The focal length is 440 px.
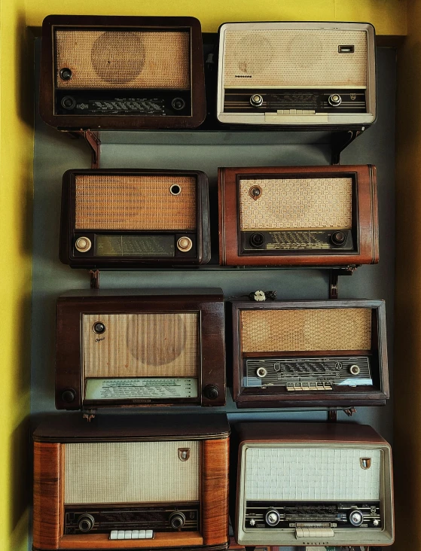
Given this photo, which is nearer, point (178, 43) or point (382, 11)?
point (178, 43)

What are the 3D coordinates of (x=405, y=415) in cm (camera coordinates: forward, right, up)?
(161, 72, -51)

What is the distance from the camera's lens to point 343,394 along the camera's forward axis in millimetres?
1408

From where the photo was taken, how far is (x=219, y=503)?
53.7 inches

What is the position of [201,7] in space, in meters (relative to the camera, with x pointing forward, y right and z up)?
(1.58, -0.03, 0.97)

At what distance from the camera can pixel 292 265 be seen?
1.41 metres

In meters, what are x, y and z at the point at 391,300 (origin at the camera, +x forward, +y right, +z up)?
(1.70, 0.70, -0.10)

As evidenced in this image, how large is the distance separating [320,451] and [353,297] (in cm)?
60

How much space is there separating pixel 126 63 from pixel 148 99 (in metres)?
0.12

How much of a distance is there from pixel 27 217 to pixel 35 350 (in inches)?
19.6

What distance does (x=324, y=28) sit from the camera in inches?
53.2

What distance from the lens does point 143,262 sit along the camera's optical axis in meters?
1.37

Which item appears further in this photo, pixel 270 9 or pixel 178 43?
pixel 270 9

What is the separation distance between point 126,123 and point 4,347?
0.82 meters

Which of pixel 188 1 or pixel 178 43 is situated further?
pixel 188 1

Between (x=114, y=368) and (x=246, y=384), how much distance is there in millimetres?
421

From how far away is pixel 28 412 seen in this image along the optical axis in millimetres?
1629

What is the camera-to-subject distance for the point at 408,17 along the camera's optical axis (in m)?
1.60

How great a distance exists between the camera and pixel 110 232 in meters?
1.36

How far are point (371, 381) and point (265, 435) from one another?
1.29ft

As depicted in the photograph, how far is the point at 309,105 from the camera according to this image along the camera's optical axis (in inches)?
53.9
